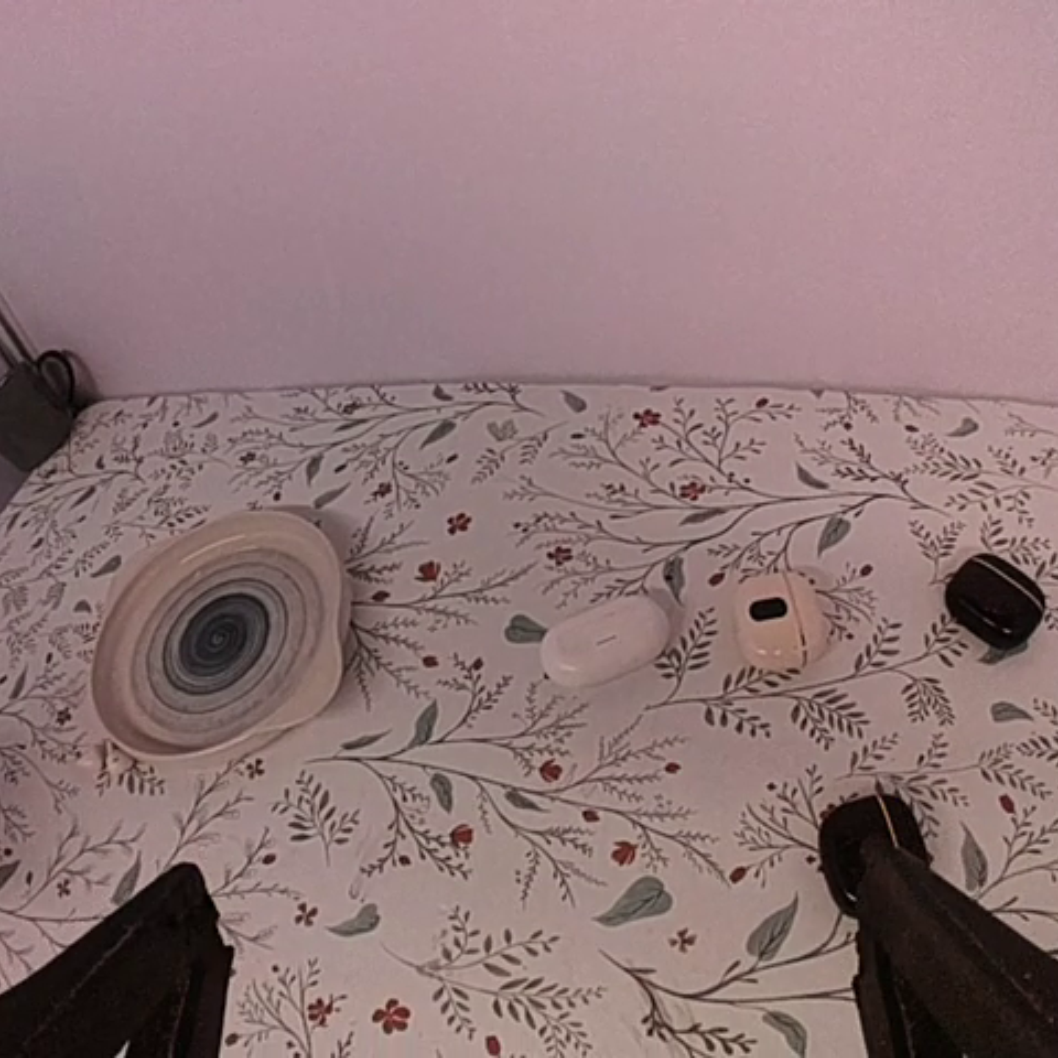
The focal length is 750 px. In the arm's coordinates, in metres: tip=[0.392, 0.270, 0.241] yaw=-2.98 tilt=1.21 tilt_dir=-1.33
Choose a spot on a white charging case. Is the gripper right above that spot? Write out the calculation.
White charging case: at (776, 616)
Where the gripper would land: (656, 1031)
Error right in the picture ~ 0.080 m
Error up in the picture ~ 0.182 m
Picture right, in the arm's axes = (cos(yaw), sin(yaw)) = (cos(-2.98), sin(-2.98)) = (-0.987, -0.161)
Picture up, in the arm's axes = (-sin(yaw), cos(yaw)) = (0.161, -0.987)
Move = error right * picture right + error up * picture up = 0.080 * (-0.987, -0.161) + 0.182 * (0.161, -0.987) = (-0.050, -0.193) m
Goal = tip + move = (0.392, 0.270) + (-0.050, -0.193) = (0.342, 0.077) m
Distance to move = sqrt((-0.050)**2 + (-0.193)**2) = 0.199 m
Lined up (within 0.02 m)? 0.199 >= 0.02, so no
